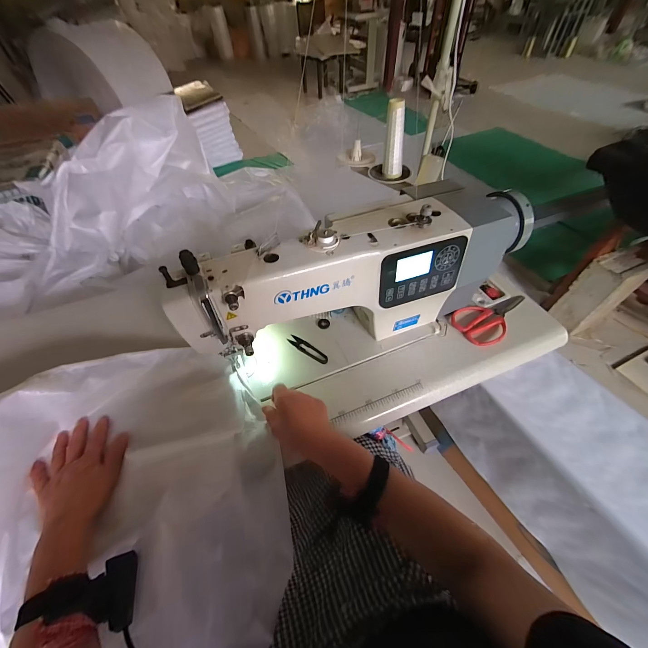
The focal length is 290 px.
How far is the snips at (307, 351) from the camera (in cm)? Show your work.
Edge pixels: (287, 339), (327, 363)
Real size ≈ 9.2 cm
Size in pixels = sqrt((327 - 287)^2 + (363 - 339)^2) = 47 px
Depth = focal length * real size / size in pixels = 290 * 9.2 / 47 = 56.8 cm
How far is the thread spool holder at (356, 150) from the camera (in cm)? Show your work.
Edge pixels: (358, 139), (355, 162)
Real size ≈ 6.8 cm
Size in pixels = sqrt((358 - 355)^2 + (162 - 139)^2) = 23 px
Depth = focal length * real size / size in pixels = 290 * 6.8 / 23 = 85.7 cm
